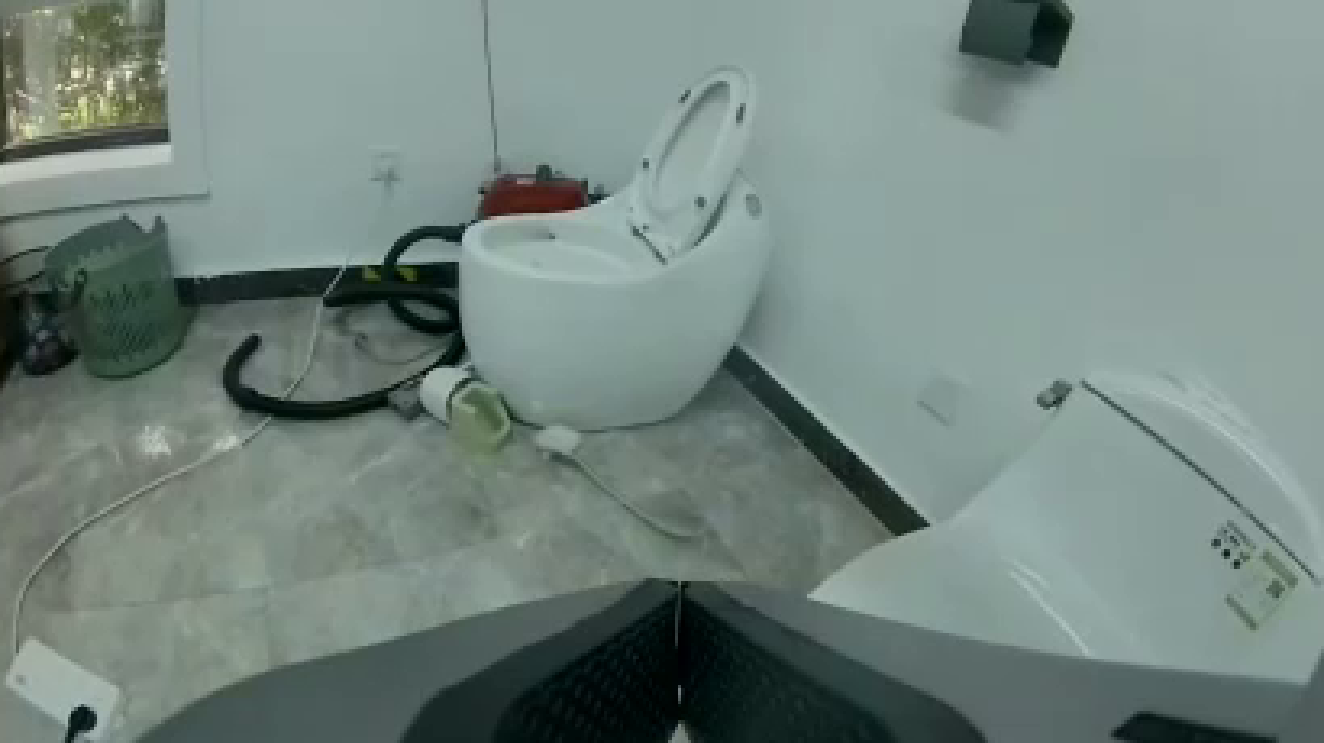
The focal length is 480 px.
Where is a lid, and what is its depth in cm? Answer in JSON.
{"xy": [695, 188], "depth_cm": 94.6}
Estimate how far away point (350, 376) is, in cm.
106.6
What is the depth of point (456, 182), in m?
1.40
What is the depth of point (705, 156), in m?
1.02
